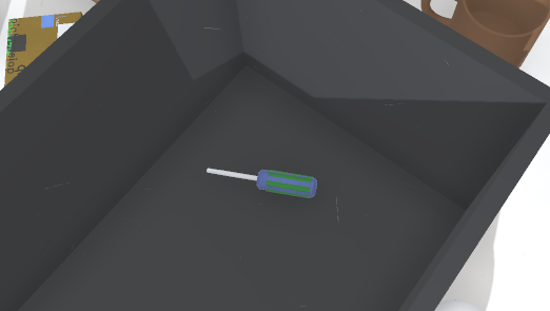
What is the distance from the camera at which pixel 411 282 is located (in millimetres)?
560

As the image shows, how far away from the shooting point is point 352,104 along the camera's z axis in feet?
1.876

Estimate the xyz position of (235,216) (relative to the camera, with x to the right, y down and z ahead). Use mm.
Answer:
(-37, 59, 594)

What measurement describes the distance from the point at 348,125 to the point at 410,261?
14.8 cm

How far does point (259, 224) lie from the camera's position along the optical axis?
590mm

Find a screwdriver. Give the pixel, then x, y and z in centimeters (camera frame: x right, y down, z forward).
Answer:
(278,181), at (0.4, 2.5, 58.6)

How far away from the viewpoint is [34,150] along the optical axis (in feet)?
1.483

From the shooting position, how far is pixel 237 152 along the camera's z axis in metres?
0.622

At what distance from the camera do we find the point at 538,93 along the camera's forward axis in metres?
0.391

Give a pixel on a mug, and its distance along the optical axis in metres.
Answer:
(498,10), 0.671 metres

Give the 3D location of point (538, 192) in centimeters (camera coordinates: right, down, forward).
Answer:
(26.3, 3.7, 59.3)

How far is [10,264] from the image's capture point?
513 mm

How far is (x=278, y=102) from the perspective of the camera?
64.3 centimetres
